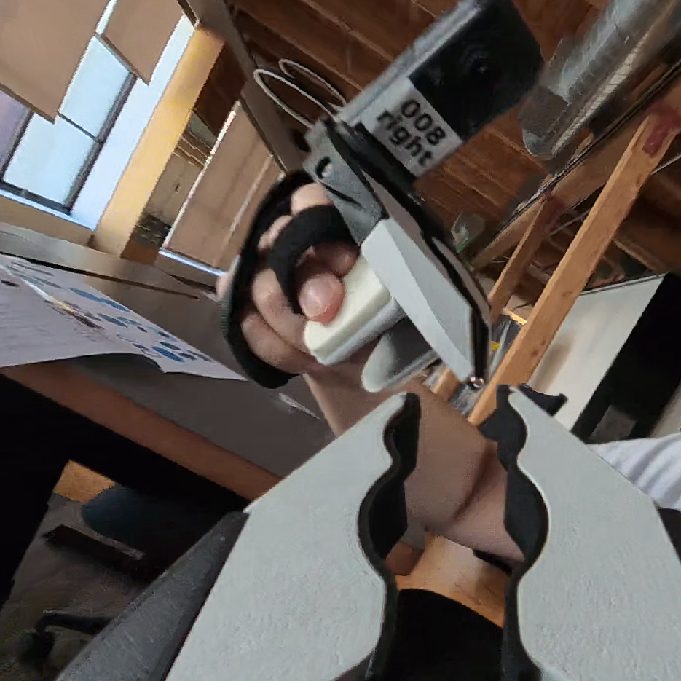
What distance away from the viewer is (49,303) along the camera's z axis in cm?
64.6

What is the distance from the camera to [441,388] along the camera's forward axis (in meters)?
4.388

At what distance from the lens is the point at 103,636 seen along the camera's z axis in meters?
0.077

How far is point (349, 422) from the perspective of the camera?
368mm

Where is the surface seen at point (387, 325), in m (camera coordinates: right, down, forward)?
(0.019, -0.004, 0.213)

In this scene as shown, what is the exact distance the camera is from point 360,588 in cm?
7.7

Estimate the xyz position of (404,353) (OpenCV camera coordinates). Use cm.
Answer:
(2.8, 0.7, 23.9)

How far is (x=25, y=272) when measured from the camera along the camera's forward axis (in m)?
0.813

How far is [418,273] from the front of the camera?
19.9cm

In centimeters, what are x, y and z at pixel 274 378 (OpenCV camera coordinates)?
(-2.8, 2.1, 29.8)

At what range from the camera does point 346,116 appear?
1.006ft

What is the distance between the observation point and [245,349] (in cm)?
29.1
